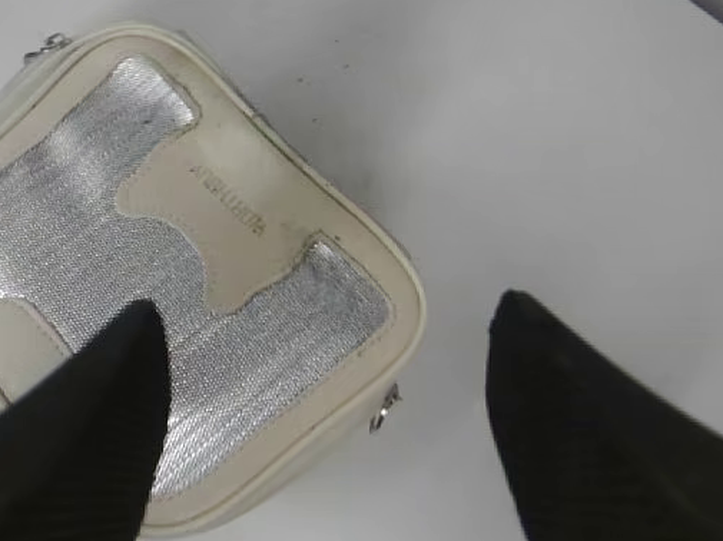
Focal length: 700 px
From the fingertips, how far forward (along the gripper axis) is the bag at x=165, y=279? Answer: 120 mm
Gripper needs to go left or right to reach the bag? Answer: Left
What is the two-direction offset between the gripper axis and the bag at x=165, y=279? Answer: 57 mm left and 54 mm down
